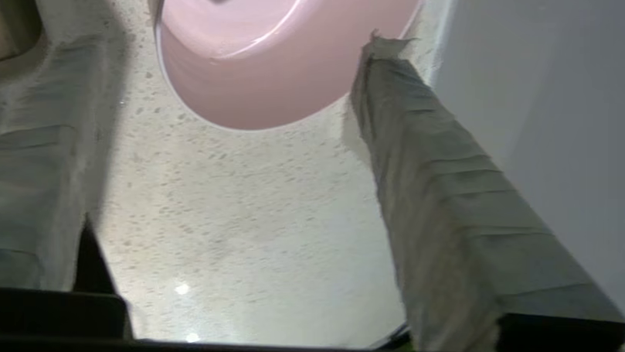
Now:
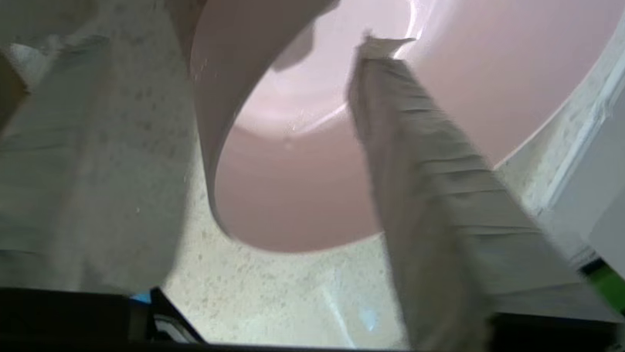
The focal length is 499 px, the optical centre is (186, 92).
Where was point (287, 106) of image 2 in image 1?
[214, 28]
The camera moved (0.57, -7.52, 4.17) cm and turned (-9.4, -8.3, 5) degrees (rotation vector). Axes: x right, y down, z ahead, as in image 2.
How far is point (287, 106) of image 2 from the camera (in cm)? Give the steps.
Same point in image 1: (214, 28)
Lens distortion: small
Without the rotation = (214, 28) rotated by (9.4, 8.3, -5) degrees = (280, -65)
Shift in y = -65 - 106 = -171 px
Pixels from centre = -65 - 92 = -157 px
Depth = (focal length * move down - pixels from centre * move ahead) / shift = (499 * (-7.52) - (-157) * 4.17) / (-171) = (-3752.48 - (-654.69)) / (-171) = -3097.79 / (-171) = 18.1 cm
